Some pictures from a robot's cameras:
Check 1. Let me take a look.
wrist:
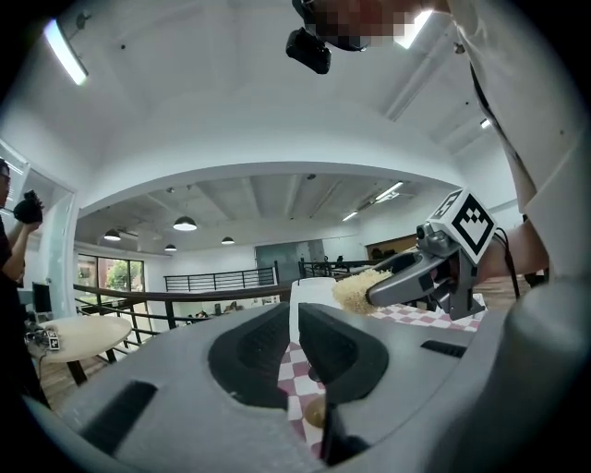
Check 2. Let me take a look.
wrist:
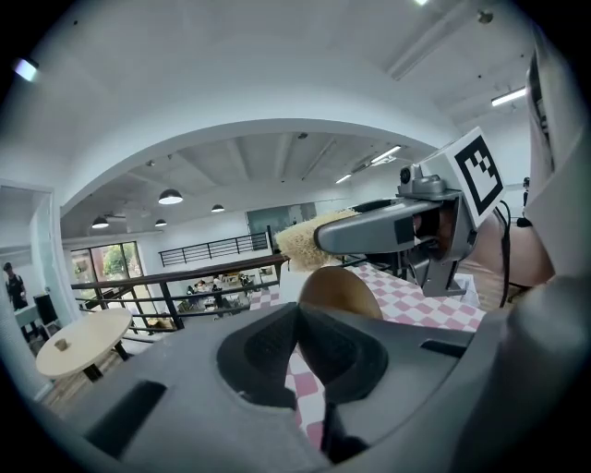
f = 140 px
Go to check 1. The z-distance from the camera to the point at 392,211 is 5.73 meters.
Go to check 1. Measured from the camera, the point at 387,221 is 6.07 meters away.
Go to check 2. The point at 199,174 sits 4.25 meters from the camera.
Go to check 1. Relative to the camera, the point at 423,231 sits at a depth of 0.16 meters.
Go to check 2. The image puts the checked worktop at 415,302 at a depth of 0.56 meters.
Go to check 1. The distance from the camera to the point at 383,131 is 1.71 meters.
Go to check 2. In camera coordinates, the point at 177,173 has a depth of 3.67 meters.
